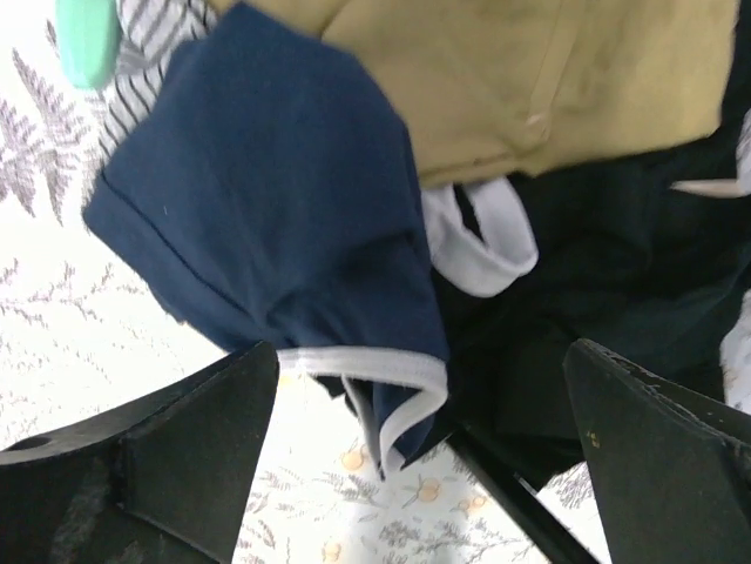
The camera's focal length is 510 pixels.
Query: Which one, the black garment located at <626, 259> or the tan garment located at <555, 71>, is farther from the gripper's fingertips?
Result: the tan garment
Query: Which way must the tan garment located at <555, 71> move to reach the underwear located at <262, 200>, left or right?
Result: left
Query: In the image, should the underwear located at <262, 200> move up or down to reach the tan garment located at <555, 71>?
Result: up
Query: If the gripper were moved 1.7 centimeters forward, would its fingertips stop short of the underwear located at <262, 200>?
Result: yep
